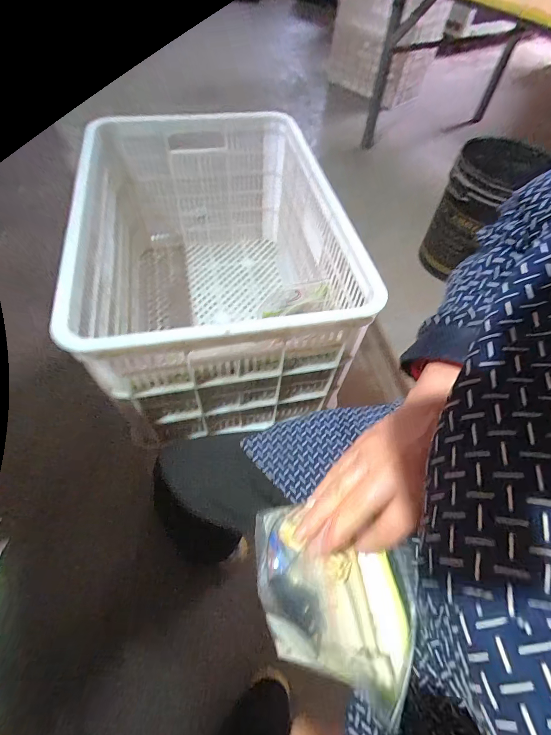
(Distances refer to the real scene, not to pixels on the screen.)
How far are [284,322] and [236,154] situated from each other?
0.574 metres

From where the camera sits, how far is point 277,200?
0.901 meters

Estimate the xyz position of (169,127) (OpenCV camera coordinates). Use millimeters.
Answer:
(-220, -498, 719)

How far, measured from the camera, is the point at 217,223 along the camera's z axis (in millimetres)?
925

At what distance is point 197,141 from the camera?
75.6 cm

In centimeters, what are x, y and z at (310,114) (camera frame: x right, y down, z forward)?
(21.0, -151.3, 207.4)

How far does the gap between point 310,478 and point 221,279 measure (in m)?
0.626

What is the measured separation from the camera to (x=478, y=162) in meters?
1.138

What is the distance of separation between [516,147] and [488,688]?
4.873 ft

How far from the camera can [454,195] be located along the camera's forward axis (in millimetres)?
1144

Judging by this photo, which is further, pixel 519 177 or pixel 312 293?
pixel 519 177

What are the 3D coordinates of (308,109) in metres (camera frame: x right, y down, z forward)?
(0.198, -1.538, 2.071)

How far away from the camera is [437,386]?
273 mm

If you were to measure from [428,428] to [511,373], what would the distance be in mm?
97

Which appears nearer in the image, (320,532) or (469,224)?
(320,532)

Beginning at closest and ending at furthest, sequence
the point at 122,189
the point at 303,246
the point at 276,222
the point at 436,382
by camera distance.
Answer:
the point at 436,382 → the point at 303,246 → the point at 122,189 → the point at 276,222

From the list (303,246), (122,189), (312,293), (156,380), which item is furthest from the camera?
(122,189)

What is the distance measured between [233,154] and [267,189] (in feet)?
0.376

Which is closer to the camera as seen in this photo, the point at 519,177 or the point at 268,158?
the point at 268,158

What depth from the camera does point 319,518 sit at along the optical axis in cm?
25.3

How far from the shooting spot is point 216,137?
2.458 ft

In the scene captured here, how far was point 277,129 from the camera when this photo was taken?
760mm

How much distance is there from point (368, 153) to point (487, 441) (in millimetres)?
2468
